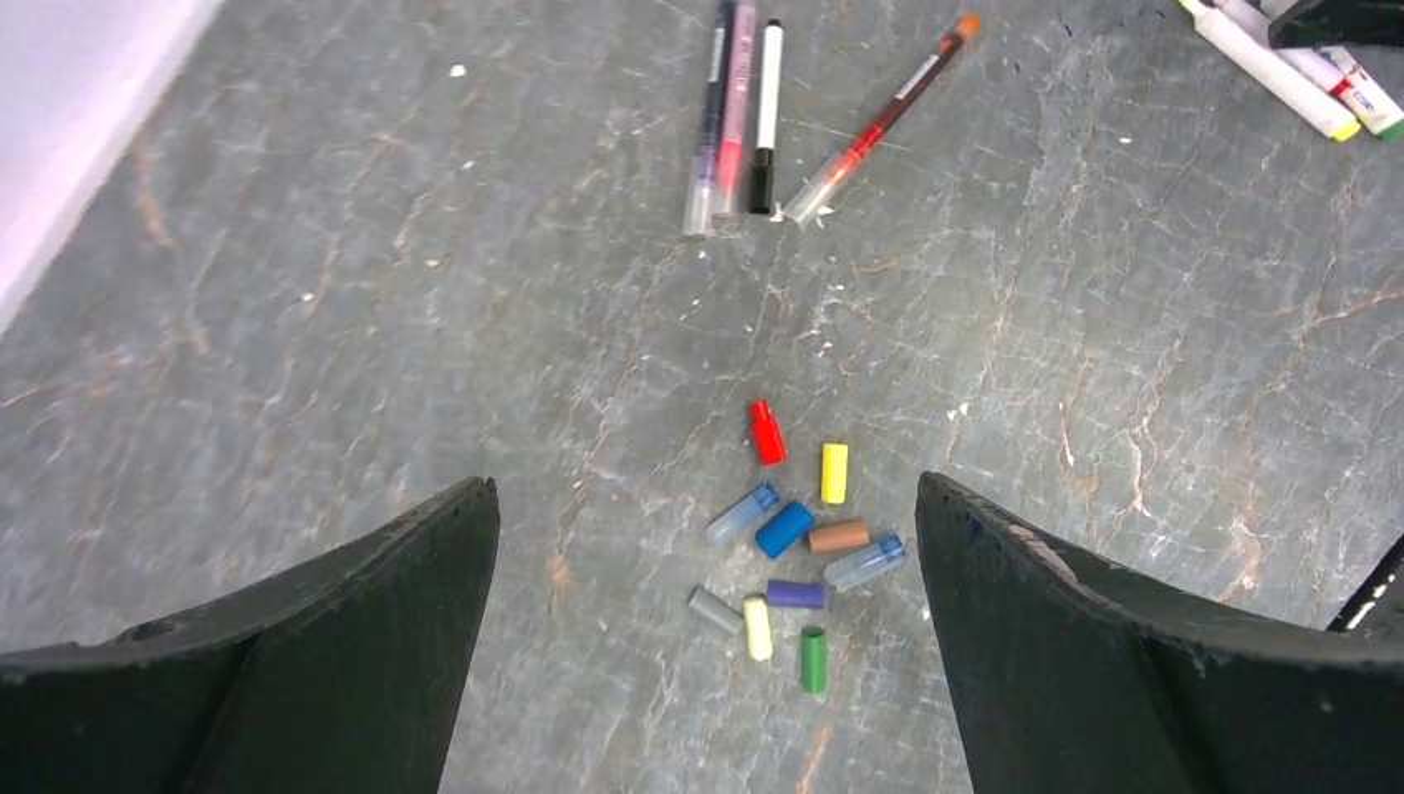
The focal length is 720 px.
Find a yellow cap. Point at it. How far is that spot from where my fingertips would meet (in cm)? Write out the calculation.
Where the fingertips would meet: pixel (703, 488), depth ≈ 14.9 cm
Yellow cap: pixel (835, 450), depth ≈ 37.6 cm
Ahead = object depth - fingertip depth = 37.6 - 14.9 = 22.7 cm
Right of the fingertips ≈ 6.6 cm
Down from the fingertips ≈ 0.8 cm
Distance = sqrt(ahead^2 + right^2 + down^2) = sqrt(22.7^2 + 6.6^2 + 0.8^2) = 23.7 cm
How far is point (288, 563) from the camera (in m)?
0.416
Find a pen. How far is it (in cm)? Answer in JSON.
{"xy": [835, 172], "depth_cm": 38.0}
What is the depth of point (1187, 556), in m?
0.363
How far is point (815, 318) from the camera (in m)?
0.385
